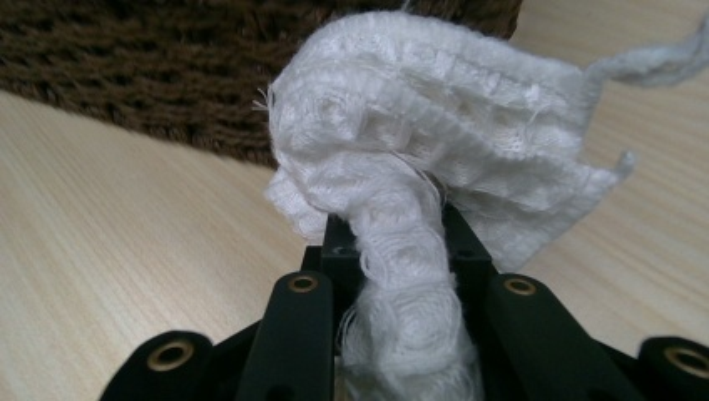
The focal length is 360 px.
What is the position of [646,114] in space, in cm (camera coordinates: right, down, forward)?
(12.6, -3.7, 15.5)

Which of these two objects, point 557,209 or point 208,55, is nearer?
point 557,209

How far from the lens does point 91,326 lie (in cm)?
12.0

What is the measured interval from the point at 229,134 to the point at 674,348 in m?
0.137

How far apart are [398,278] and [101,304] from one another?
11.1 centimetres

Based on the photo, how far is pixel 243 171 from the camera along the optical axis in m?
0.149

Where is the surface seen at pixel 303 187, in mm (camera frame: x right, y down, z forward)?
(-13, -3, 94)

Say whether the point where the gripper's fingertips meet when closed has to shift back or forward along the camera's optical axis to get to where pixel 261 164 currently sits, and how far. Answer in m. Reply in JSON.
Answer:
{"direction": "forward", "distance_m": 0.037}

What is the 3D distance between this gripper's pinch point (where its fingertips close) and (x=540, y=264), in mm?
57

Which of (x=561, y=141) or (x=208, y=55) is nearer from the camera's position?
(x=561, y=141)

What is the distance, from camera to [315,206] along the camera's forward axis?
0.095 m

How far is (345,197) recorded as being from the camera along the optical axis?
0.286 feet

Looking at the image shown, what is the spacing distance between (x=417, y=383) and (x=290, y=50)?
73 millimetres

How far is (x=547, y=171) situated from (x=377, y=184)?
40 millimetres

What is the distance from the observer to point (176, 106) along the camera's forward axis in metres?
0.134

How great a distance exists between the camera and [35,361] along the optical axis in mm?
115

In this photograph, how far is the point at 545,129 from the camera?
0.082m

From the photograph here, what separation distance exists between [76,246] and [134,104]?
0.059 m

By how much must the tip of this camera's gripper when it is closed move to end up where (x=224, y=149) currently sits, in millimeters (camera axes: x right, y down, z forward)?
(-61, -27, 36)

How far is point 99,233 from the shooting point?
0.138m

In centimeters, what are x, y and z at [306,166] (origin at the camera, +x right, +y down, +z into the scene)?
(-1.2, -0.9, 9.1)

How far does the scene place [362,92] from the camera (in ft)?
0.255

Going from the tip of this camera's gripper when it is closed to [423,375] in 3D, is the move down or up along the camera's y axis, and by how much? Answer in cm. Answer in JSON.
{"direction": "down", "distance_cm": 2.5}

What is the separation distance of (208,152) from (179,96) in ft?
0.103

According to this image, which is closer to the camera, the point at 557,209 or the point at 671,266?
the point at 557,209
